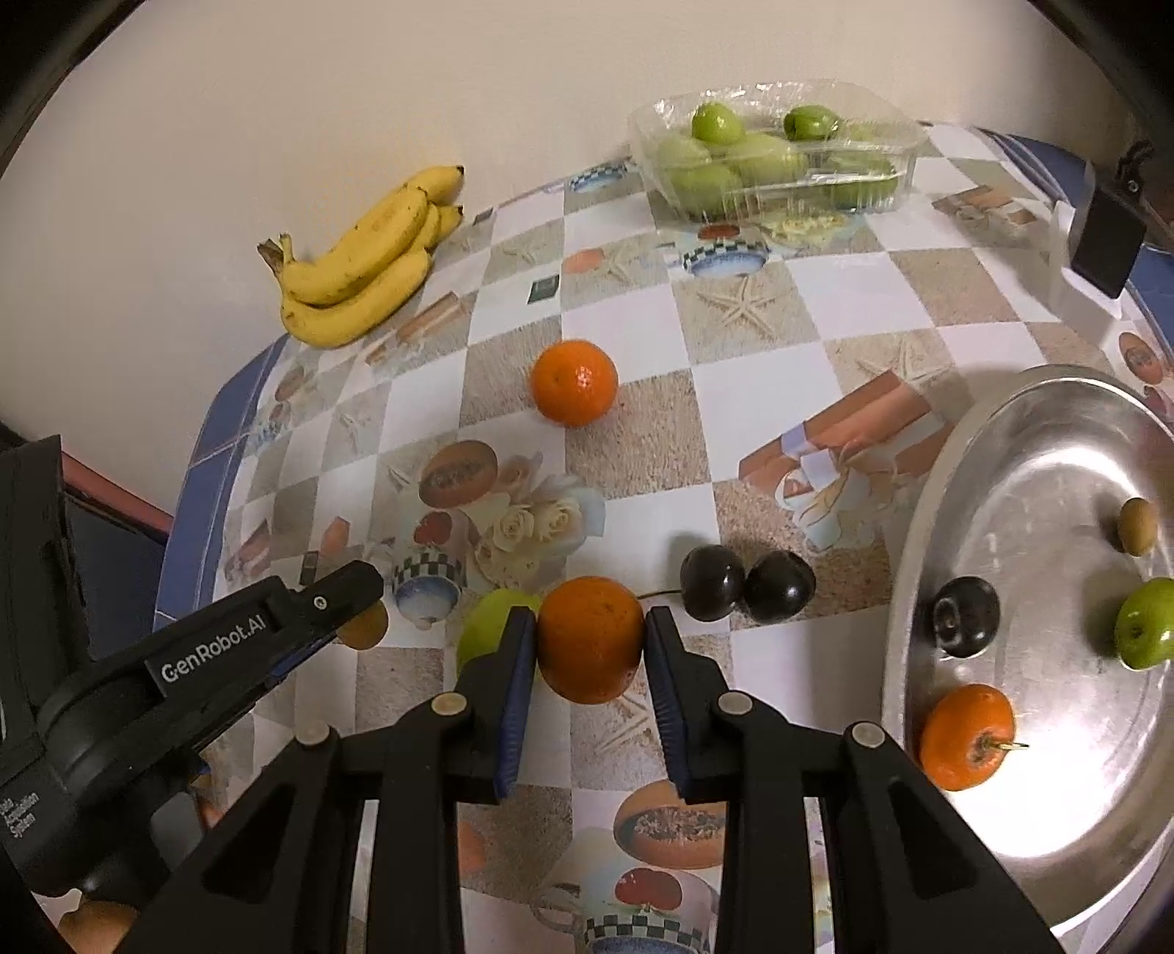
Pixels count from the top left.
(1) Could you estimate the x, y, z coordinates of the tangerine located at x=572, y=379 relative to the camera? I'd like them in centimeters, and the axes are x right, y up, z backward.
Solution: (-0.5, 5.5, -19.1)
